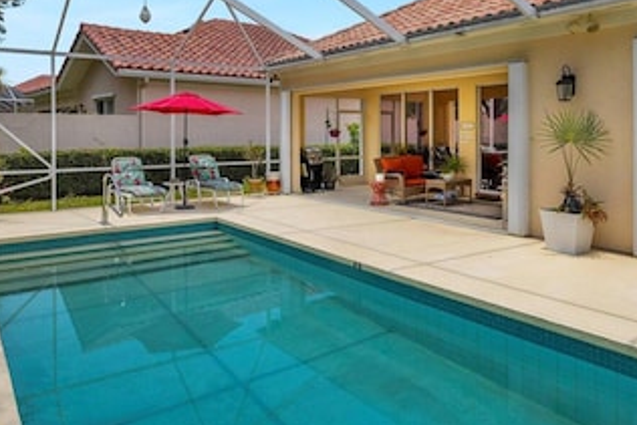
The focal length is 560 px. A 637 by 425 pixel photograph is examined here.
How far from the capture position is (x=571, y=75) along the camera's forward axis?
25.8ft

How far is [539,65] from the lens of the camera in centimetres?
841

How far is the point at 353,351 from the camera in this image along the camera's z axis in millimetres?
5516

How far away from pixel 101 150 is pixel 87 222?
4412mm

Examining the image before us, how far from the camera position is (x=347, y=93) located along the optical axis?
15.7 meters

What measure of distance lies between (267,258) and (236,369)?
3903 millimetres

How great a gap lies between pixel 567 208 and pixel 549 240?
505mm

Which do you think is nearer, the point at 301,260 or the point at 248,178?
the point at 301,260

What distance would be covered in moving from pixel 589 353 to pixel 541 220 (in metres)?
3.81

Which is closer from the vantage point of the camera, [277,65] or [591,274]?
[591,274]

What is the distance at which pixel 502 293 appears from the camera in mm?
5874

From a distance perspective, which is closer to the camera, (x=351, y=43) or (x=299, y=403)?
(x=299, y=403)

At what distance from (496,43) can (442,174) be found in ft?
14.6

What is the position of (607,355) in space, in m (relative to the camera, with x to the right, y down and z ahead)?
(2.34, 1.12, 4.79)

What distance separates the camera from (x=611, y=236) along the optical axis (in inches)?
307

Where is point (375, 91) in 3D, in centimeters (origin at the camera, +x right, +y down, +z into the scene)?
(161, -342, 1534)

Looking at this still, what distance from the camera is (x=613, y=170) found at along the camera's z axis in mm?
7576

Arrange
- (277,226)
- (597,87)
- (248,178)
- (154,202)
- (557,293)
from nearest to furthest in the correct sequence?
1. (557,293)
2. (597,87)
3. (277,226)
4. (154,202)
5. (248,178)

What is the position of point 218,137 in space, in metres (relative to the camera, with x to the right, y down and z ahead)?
(-2.98, -2.29, 16.58)

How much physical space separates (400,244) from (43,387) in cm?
498

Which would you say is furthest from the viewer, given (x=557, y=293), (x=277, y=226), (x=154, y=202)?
(x=154, y=202)

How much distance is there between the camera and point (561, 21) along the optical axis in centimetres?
782

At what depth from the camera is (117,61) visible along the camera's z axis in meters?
12.4
